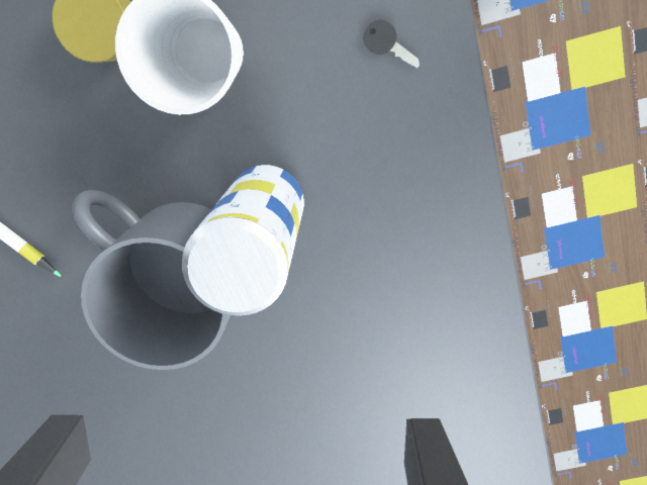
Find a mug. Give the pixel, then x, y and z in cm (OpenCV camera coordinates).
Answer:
(146, 285), at (-13.5, 3.3, 42.1)

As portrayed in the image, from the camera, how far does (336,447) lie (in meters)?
0.471

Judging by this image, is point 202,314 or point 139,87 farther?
point 202,314

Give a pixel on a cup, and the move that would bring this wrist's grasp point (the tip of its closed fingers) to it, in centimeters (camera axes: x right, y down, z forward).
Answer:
[178,53], offset (-8.0, -16.4, 25.2)

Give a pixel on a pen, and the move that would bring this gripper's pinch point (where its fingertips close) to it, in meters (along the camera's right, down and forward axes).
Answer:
[4,233], offset (-0.217, -0.046, 0.294)

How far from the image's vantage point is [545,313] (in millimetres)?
1226

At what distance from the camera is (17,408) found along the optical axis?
46.7 centimetres

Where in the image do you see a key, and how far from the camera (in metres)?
(386,41), 0.358 metres

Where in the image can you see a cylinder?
(88, 27)

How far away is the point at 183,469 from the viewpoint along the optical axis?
484 millimetres

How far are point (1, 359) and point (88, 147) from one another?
0.198m

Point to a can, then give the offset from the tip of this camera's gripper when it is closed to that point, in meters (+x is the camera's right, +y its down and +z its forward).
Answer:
(246,243), offset (-0.022, -0.039, 0.157)

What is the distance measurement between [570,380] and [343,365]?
103.2 centimetres

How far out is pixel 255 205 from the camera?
0.292 m

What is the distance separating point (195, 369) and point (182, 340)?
7.0cm

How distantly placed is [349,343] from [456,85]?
20.9 cm

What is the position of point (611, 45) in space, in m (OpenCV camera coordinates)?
(0.543, -0.371, 1.036)

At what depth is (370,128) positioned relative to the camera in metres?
0.380

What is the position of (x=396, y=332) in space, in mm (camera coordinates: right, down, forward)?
(57, 71, 433)

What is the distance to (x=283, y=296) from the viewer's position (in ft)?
1.394

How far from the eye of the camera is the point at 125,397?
1.511 ft

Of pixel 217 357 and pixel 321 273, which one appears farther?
pixel 217 357
